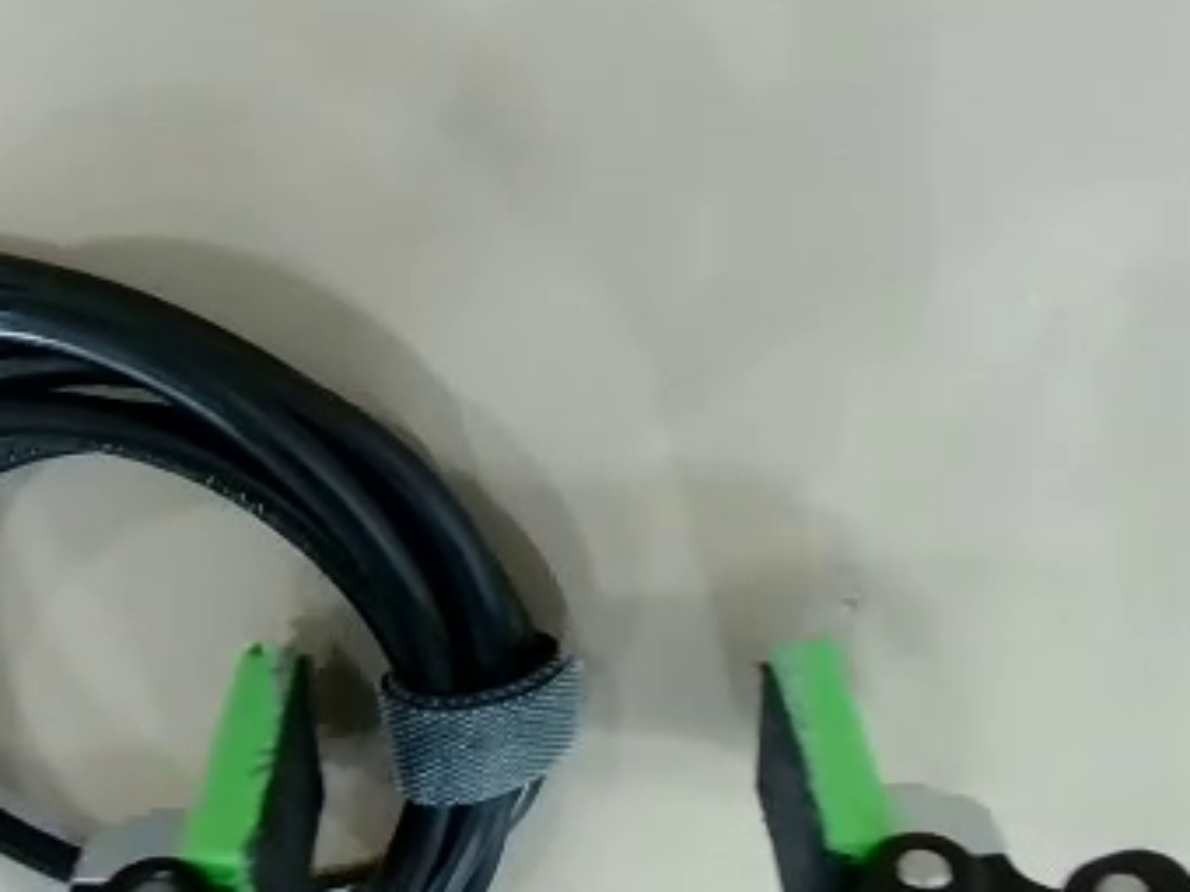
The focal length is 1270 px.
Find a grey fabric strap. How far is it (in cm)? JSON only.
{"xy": [474, 732], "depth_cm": 13.7}
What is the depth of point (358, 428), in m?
0.136
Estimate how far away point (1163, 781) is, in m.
0.165
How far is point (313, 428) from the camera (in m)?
0.135
